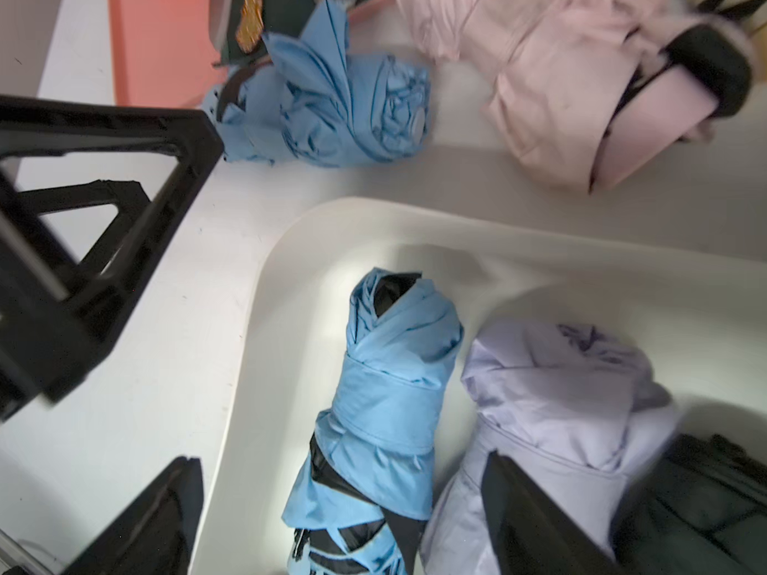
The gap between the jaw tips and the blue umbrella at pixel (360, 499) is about 9cm.
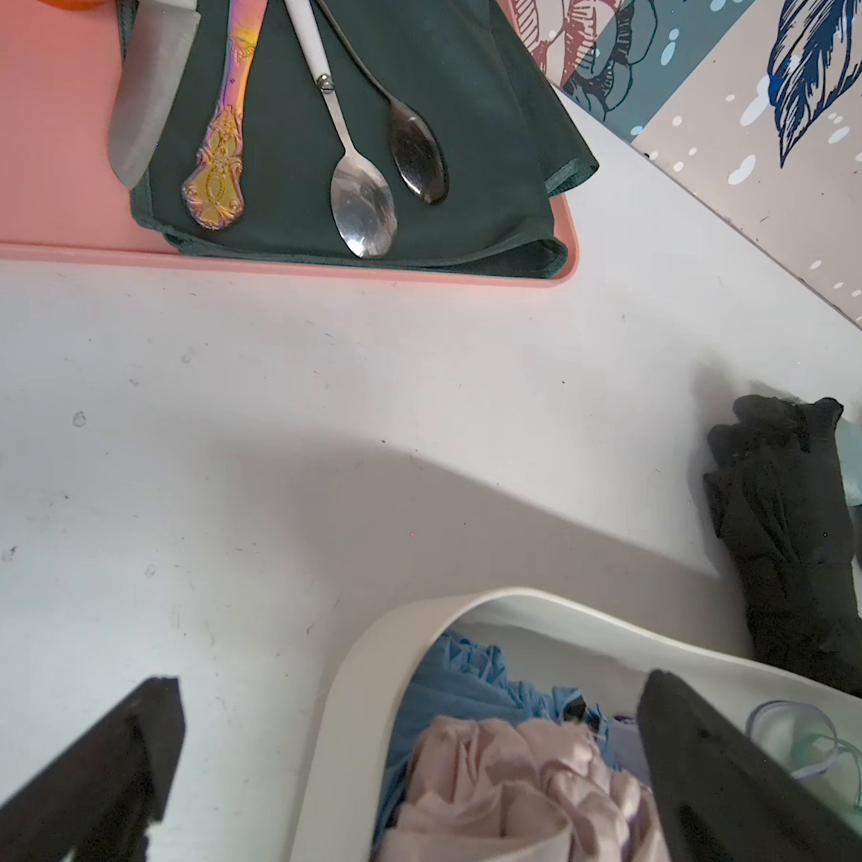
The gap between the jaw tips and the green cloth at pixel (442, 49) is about 34cm.
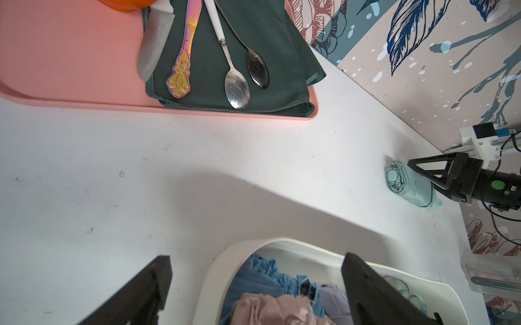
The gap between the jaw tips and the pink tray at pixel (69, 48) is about 25cm.
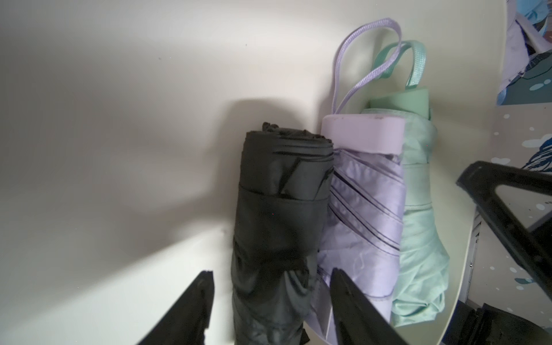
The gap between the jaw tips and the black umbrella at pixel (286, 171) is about 5cm.
